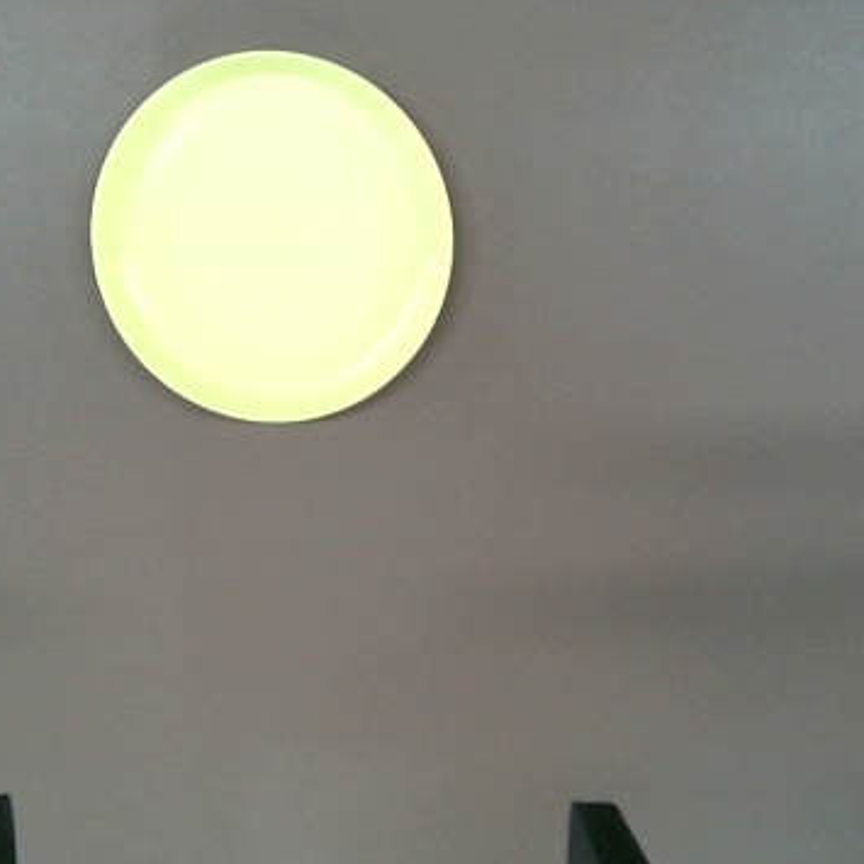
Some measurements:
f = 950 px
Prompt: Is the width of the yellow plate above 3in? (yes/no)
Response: yes

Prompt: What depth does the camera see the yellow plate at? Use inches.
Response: 19.5in

